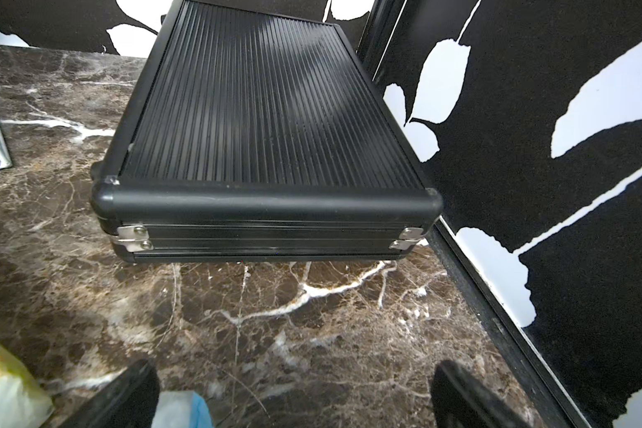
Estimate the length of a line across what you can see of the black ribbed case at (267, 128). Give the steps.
Real size ≈ 19.9 cm
Edge pixels: (116, 130), (398, 127)
Size in pixels = √((398 - 116)² + (130 - 127)²) = 282 px
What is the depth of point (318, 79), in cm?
25.6
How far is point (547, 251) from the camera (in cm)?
25.3
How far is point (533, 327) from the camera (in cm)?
26.7
